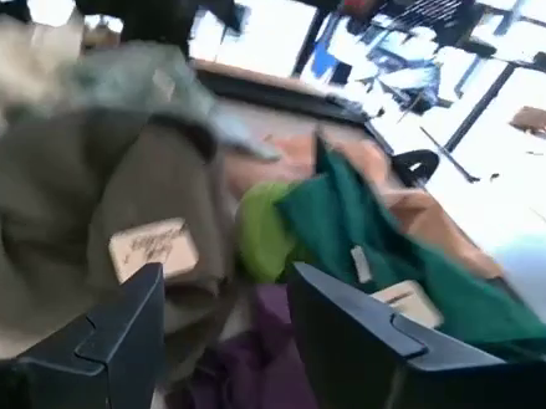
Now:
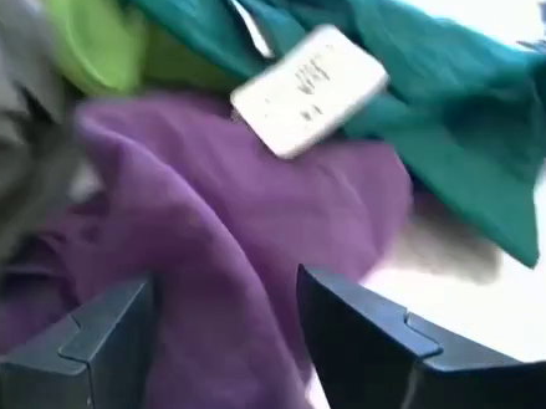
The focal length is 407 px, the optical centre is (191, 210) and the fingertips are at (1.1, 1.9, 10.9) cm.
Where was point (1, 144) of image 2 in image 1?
[210, 293]
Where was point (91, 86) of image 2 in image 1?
[258, 273]
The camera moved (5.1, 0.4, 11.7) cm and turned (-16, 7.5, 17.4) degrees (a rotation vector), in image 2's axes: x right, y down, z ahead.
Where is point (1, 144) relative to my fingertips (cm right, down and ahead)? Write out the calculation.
In image 1: (210, 293)
Lens distortion: small
Corrected for the turn = (210, 293) rotated by (16, -7.5, -17.4) degrees = (164, 178)
Shift in x = 164 - 1 = 163 px
Pixels from centre = 164 - 191 = -27 px
Depth = (focal length * move right - pixels from centre * move ahead) / shift = (407 * 5.1 - (-27) * 11.7) / 163 = (2075.7 - (-315.9)) / 163 = 2391.6 / 163 = 14.7 cm
Right of the camera = (x - centre x) * depth / focal length = (1 - 191) * 14.7 / 407 = -6.9 cm
Down from the camera = (y - centre y) * depth / focal length = (144 - 210) * 14.7 / 407 = -2.4 cm
From the fingertips = (right, down, depth) - fingertips = (-6.9, -2.4, 14.7) - (1.1, 1.9, 10.9) = (-8.0, -4.3, 3.8) cm
Would the fingertips close on that exact spot? no
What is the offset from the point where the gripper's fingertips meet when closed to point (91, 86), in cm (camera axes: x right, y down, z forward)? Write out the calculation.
In image 1: (258, 273)
Lens distortion: small
Corrected for the turn = (258, 273) rotated by (16, -7.5, -17.4) degrees = (203, 145)
Shift in x = 203 - 91 = 112 px
Pixels from centre = 203 - 191 = 12 px
Depth = (focal length * move right - pixels from centre * move ahead) / shift = (407 * 5.1 - 12 * 11.7) / 112 = (2075.7 - 140.4) / 112 = 1935.3 / 112 = 17.3 cm
Right of the camera = (x - centre x) * depth / focal length = (91 - 191) * 17.3 / 407 = -4.3 cm
Down from the camera = (y - centre y) * depth / focal length = (86 - 210) * 17.3 / 407 = -5.3 cm
From the fingertips = (right, down, depth) - fingertips = (-4.3, -5.3, 17.3) - (1.1, 1.9, 10.9) = (-5.4, -7.2, 6.4) cm
Would the fingertips close on that exact spot? no
